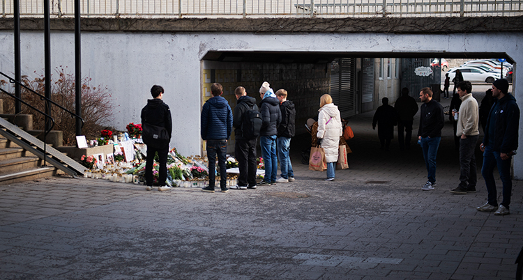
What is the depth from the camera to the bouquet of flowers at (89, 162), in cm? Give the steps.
Opposite edges: (80, 161), (96, 161)
Real span parallel to the image plane ≈ 32.1 cm
Span in the image = 96 - 80 = 16 px
Focal length ≈ 590 px
Distance from the camera = focal length × real span / span in the image = 590 × 32.1 / 16 = 1183.7 cm
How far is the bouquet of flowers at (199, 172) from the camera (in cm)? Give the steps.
Opposite edges: (190, 172), (207, 172)
Real span parallel to the image plane ≈ 31.3 cm
Span in the image = 207 - 190 = 17 px
Distance from the camera = focal length × real span / span in the image = 590 × 31.3 / 17 = 1086.3 cm
